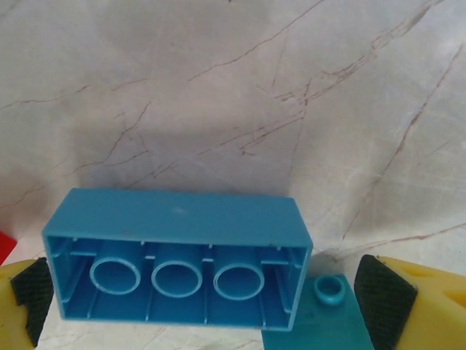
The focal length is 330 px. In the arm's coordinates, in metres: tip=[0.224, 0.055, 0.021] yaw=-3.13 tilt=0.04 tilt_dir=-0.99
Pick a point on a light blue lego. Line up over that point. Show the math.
Light blue lego: pixel (177, 263)
Going straight down, the gripper lands at: (203, 275)
Offset right in the picture ≈ -0.006 m
Offset up in the picture ≈ 0.014 m
Picture right, in the arm's axes = (cos(yaw), sin(yaw)) = (cos(-3.13), sin(-3.13)) = (-1.000, -0.012)
Picture up, in the arm's axes = (-sin(yaw), cos(yaw)) = (0.012, -1.000)
Move = offset right × picture right + offset up × picture up = -0.006 × (-1.000, -0.012) + 0.014 × (0.012, -1.000) = (0.006, -0.014) m
New position = tip + move = (0.224, 0.055) + (0.006, -0.014) = (0.230, 0.041) m
Length of the move = √(0.006² + (-0.014)²) = 0.015 m
Lined up to begin with (within 0.02 m)? 0.015 < 0.02, so yes
